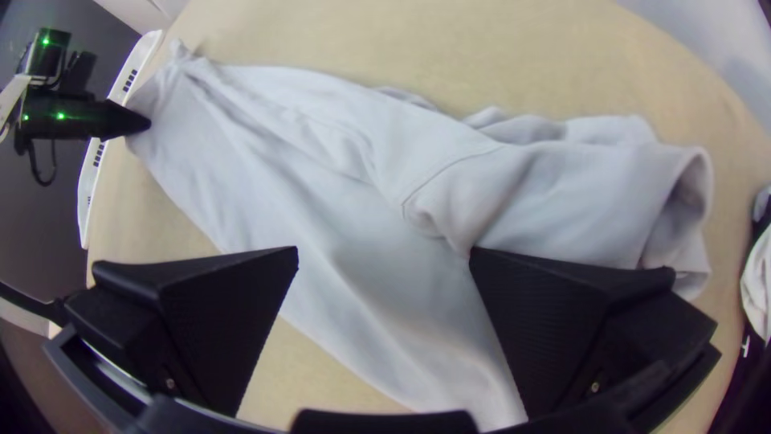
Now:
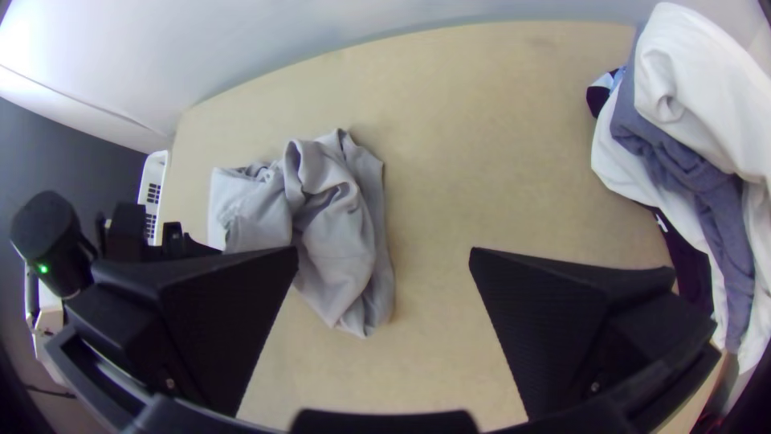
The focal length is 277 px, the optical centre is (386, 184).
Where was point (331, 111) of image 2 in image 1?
[473, 35]
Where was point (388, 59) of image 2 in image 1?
[578, 13]
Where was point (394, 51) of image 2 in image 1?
[586, 8]
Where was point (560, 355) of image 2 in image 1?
on the gripper
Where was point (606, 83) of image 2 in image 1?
out of view
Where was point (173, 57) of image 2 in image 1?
out of view
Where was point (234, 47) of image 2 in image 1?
out of view
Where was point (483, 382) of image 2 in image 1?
out of view
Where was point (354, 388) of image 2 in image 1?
out of view
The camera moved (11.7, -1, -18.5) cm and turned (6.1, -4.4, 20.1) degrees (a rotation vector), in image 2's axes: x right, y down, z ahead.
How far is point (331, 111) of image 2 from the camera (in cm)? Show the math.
Same point in image 1: (473, 35)
Lens distortion: too large to triangulate
Depth by eye ≈ 37.2 cm
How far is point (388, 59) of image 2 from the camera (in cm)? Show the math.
Same point in image 1: (578, 13)
Lens distortion: too large to triangulate
Depth by eye ≈ 35.1 cm
